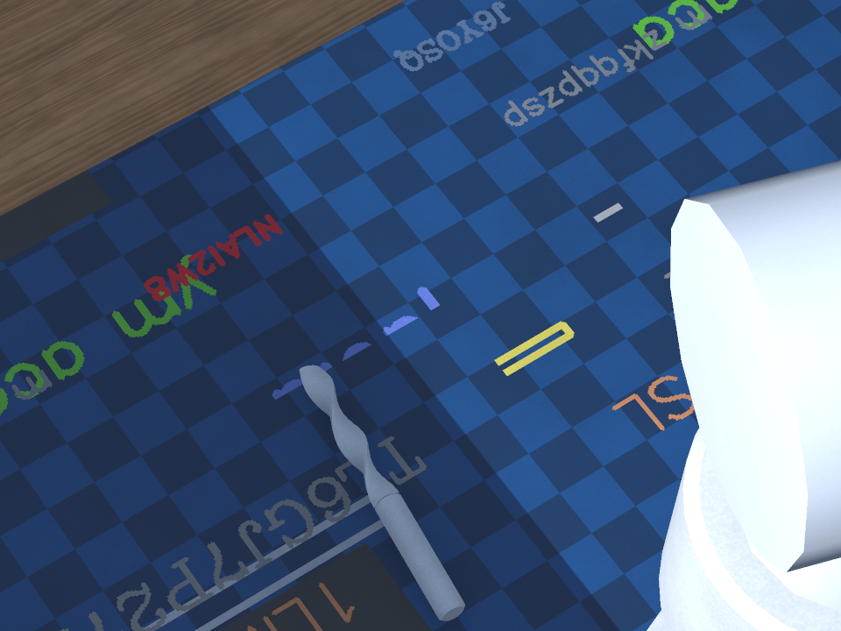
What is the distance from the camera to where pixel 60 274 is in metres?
0.97

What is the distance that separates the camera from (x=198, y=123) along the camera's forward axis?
3.316 feet

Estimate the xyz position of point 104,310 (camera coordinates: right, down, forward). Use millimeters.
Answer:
(-111, -2, 968)

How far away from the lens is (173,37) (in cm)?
197.6

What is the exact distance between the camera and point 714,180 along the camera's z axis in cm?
99.8

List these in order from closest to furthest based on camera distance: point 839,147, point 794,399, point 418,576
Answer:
point 794,399 < point 418,576 < point 839,147

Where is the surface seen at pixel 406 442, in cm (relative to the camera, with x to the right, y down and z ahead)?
(-0.5, 4.3, 94.0)

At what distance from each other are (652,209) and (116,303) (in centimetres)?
19.5

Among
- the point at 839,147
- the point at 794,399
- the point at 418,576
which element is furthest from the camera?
the point at 839,147

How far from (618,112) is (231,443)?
0.20 meters

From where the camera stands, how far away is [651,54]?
3.374ft

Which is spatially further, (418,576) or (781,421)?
(418,576)

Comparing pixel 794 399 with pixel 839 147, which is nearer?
pixel 794 399

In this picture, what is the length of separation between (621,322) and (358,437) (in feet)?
0.34

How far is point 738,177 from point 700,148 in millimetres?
18

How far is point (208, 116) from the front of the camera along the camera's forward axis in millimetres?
1012

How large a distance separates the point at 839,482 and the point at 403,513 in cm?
44.8

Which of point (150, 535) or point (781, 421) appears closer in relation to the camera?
point (781, 421)

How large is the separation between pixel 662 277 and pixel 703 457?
40.6 centimetres

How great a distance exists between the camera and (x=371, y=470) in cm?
92.5

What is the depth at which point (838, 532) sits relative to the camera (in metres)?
0.48

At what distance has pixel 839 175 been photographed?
49.3 cm

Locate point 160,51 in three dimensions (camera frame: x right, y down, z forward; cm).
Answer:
(-18.6, -18.9, 197.0)
